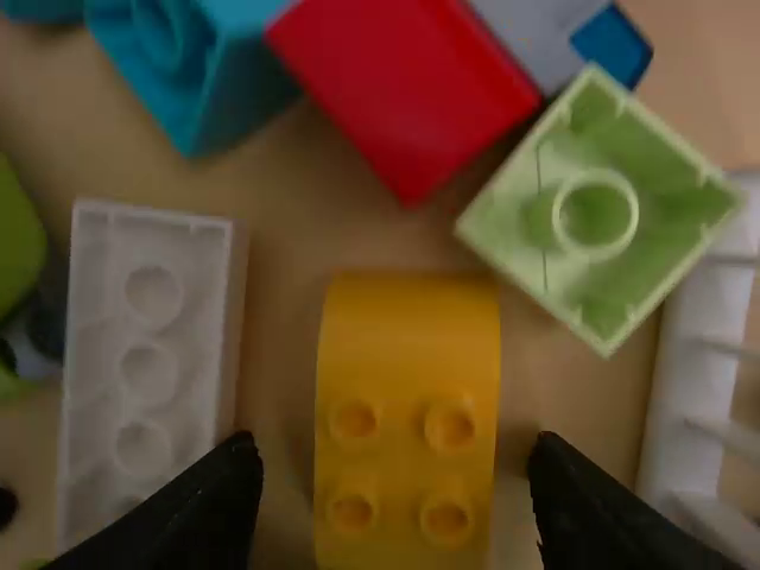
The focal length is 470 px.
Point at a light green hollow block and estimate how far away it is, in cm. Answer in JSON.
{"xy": [602, 208], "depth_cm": 7.7}
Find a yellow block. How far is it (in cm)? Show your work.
Pixel: (410, 344)
Endpoints: (316, 421), (495, 425)
Size in pixels = sqrt((495 - 316)^2 + (425 - 421)^2) = 179 px
Physical size ≈ 3.0 cm
Distance = focal length * physical size / size in pixels = 470 * 3.0 / 179 = 7.9 cm
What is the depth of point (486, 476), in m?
0.078
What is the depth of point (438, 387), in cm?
7.8
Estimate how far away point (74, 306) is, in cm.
8.8
